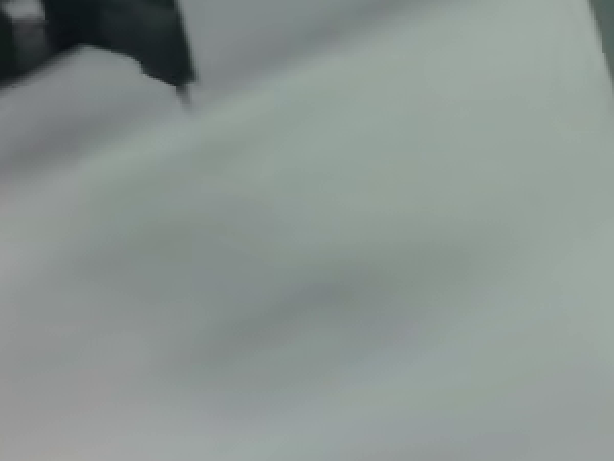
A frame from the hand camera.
> depth of the spot at [453, 416]
0.457 m.
> How far into the scene is the spot at [281, 427], counting from the camera?
0.490 m.
> What's the length of the vector from the spot at [326, 384] to the spot at [91, 207]?
0.278 m.
> depth from camera for the spot at [328, 123]
0.720 m.
> How much farther away does the spot at [91, 207] sit than the spot at [326, 384]?
0.231 m.
> How far off is the spot at [234, 7] from whoever took this picture?
0.847 m.
